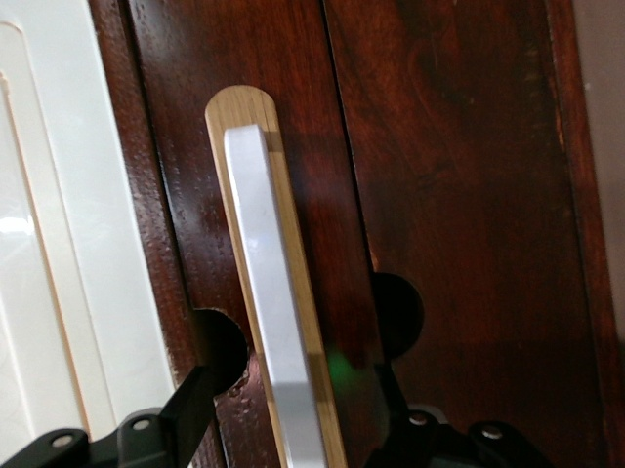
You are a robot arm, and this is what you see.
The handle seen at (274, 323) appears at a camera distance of 13.4 centimetres.
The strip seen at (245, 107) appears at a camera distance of 15.4 centimetres.
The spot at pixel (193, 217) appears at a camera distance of 16.1 centimetres.
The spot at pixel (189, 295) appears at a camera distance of 16.4 centimetres.
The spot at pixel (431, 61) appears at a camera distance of 15.9 centimetres.
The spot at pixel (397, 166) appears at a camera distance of 16.2 centimetres.
